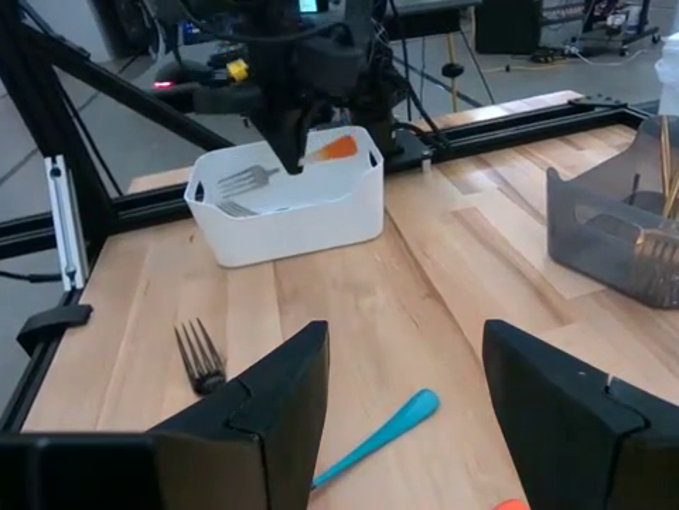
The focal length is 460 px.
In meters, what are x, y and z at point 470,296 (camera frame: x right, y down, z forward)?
(0.112, 0.036, 0.383)

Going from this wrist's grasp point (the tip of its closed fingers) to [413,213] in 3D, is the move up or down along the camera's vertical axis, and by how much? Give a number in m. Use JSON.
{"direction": "up", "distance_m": 0.066}

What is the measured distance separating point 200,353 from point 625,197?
0.448 metres

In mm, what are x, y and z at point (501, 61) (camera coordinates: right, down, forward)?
(1446, -1721, 3984)

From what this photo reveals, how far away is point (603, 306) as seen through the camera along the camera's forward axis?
348 mm

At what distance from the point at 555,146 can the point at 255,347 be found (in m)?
0.487

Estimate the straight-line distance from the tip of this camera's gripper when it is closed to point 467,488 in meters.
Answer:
0.188

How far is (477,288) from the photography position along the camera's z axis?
39.2cm

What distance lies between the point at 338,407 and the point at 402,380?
4.8cm

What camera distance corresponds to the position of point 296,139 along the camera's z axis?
18.10 inches

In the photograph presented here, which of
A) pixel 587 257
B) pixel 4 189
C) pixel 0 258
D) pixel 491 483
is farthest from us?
pixel 4 189

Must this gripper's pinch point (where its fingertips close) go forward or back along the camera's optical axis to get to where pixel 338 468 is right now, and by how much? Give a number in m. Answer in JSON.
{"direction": "forward", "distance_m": 0.162}

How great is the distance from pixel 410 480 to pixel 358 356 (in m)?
0.106

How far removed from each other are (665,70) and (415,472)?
2356mm

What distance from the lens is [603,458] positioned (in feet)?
0.198

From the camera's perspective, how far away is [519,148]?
2.035 ft

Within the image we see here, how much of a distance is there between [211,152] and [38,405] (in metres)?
0.296

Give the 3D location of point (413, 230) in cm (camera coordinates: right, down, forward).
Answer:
(8.0, -2.6, 48.5)

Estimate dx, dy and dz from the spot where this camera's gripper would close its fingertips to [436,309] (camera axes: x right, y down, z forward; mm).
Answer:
(63, 26, 270)

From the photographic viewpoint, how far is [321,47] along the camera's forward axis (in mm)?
402

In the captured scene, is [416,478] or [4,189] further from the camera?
[4,189]

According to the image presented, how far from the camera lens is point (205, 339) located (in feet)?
1.271

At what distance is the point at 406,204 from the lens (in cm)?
53.4

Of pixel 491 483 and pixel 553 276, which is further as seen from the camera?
pixel 553 276

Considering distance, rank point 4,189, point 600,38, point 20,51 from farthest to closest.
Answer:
point 600,38 → point 4,189 → point 20,51

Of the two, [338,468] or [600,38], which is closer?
[338,468]

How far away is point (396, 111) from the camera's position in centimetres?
61.3
